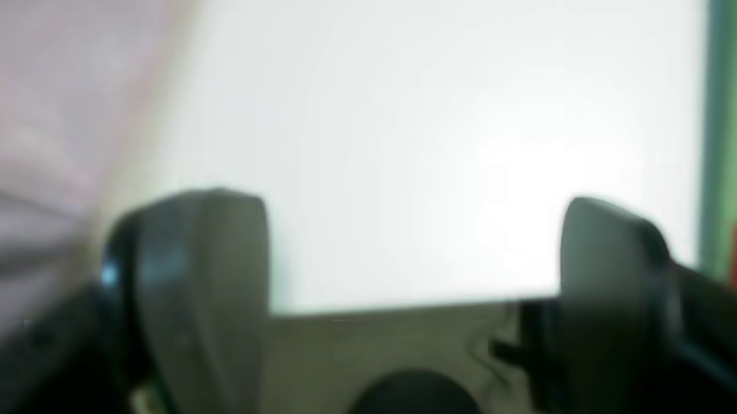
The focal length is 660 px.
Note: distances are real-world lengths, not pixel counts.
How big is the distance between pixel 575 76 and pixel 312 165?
7.8 cm

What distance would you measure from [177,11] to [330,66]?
38 mm

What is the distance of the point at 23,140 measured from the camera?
0.158 metres

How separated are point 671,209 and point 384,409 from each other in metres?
0.680

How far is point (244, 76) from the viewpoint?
0.554 ft

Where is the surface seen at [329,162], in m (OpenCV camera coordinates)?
(-0.010, -0.011, 0.173)

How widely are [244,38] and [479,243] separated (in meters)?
0.079

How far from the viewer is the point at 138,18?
0.537 feet

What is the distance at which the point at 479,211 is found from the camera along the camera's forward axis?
0.594 feet

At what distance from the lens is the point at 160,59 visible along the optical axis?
6.48 inches

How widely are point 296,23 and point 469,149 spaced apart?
54 mm

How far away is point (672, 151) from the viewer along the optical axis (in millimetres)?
195

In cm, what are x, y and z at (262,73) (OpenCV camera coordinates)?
(-2.5, -3.2, 17.0)

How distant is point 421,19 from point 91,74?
81 millimetres

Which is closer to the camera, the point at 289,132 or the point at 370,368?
the point at 289,132

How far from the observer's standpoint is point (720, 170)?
19.5cm

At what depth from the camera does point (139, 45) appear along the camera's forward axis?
0.164m

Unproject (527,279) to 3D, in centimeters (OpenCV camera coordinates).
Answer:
(4.5, 2.1, 18.4)

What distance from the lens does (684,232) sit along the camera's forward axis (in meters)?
0.196

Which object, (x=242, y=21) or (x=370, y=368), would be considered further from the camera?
(x=370, y=368)

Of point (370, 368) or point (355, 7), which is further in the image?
point (370, 368)
